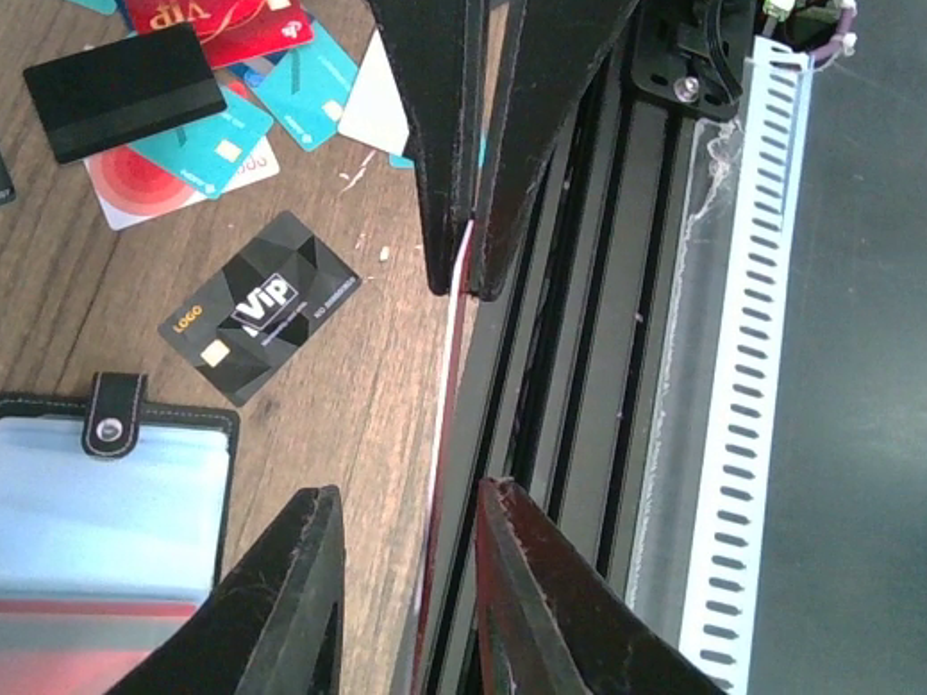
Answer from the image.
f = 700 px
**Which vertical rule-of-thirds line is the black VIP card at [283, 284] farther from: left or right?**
Right.

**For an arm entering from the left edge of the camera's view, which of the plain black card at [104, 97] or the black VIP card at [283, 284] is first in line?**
The plain black card.

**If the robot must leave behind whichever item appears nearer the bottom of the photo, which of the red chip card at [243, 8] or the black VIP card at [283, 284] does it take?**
The red chip card.

